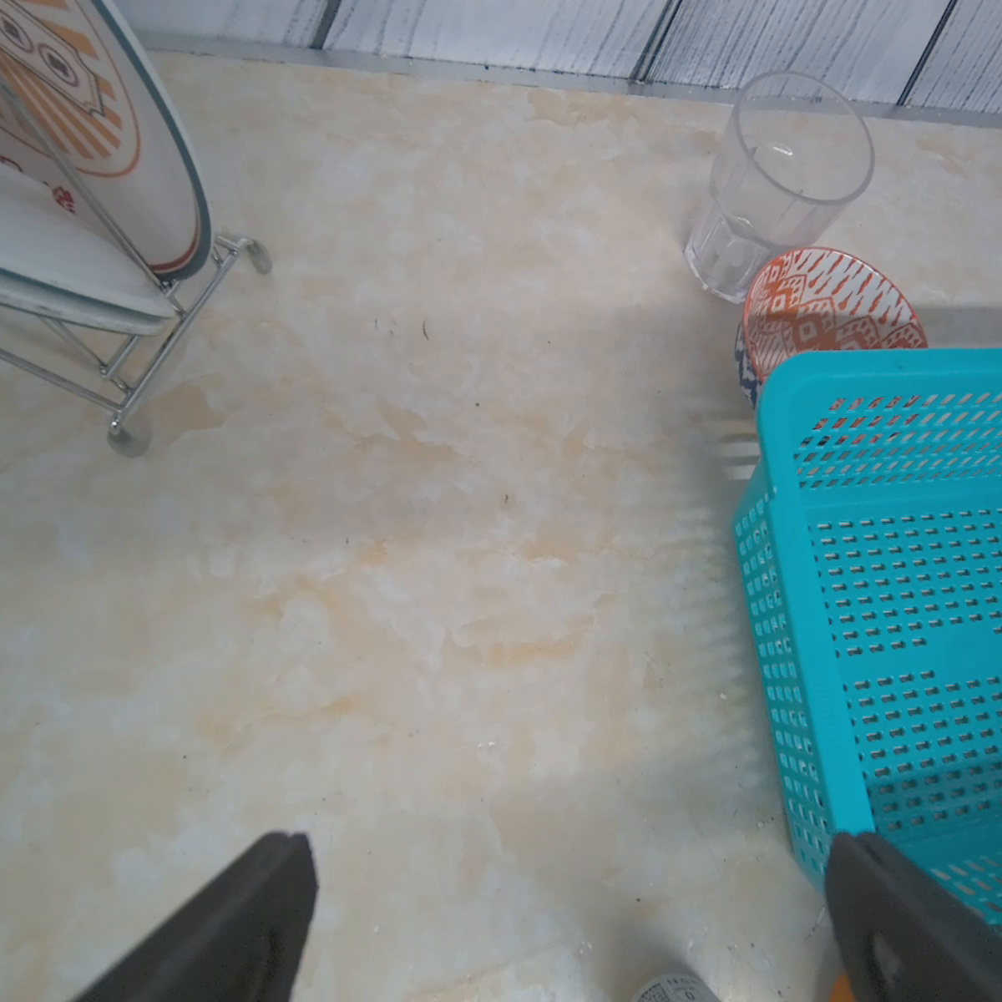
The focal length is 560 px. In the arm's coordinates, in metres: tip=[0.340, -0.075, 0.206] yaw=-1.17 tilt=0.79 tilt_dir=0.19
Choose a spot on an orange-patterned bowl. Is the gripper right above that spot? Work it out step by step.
Orange-patterned bowl: pixel (821, 304)
Going straight down, the gripper lands at: (473, 756)
Error right in the image ≈ 0.196 m
Error up in the image ≈ 0.236 m
Image right, in the arm's axes = (cos(yaw), sin(yaw)) = (cos(-1.17), sin(-1.17)) = (0.390, -0.921)
Image up, in the arm's axes = (-sin(yaw), cos(yaw)) = (0.921, 0.390)
Move = error right × image right + error up × image up = 0.196 × (0.390, -0.921) + 0.236 × (0.921, 0.390) = (0.294, -0.088) m
Target = tip + move = (0.340, -0.075) + (0.294, -0.088) = (0.634, -0.163) m
Length of the move = √(0.294² + (-0.088)²) = 0.307 m
Lined up (within 0.02 m)? 0.307 ≥ 0.02, so no
